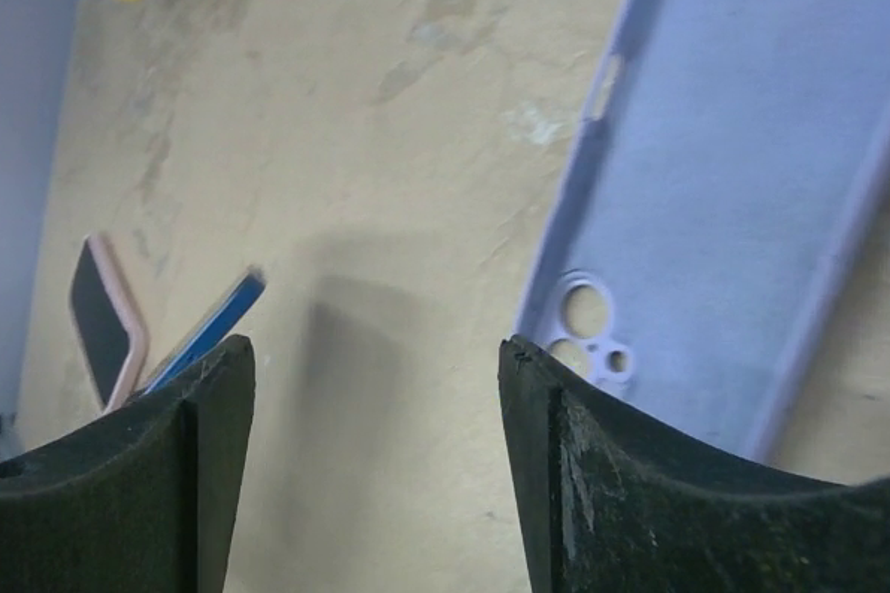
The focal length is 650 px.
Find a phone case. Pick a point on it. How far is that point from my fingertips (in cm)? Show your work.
Where the fingertips would meet: at (377, 347), depth ≈ 15.0 cm
Phone case: at (792, 8), depth ≈ 15.5 cm
Ahead = object depth − fingertip depth = 15.5 − 15.0 = 0.5 cm
Right of the fingertips ≈ 10.0 cm
Down from the fingertips ≈ -8.1 cm
Total distance = √(ahead² + right² + down²) = √(0.5² + 10.0² + (-8.1)²) = 12.9 cm
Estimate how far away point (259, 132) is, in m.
0.354
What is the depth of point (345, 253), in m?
0.288
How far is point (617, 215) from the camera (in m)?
0.186
